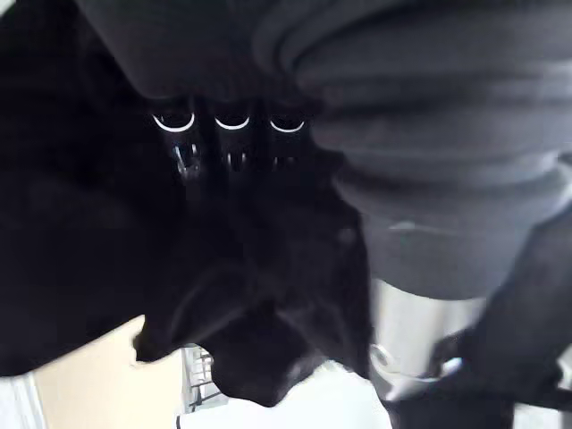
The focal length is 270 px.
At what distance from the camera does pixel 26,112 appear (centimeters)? 7
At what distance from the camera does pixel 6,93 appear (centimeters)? 7
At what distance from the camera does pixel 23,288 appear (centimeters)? 8
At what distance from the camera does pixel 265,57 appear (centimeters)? 6
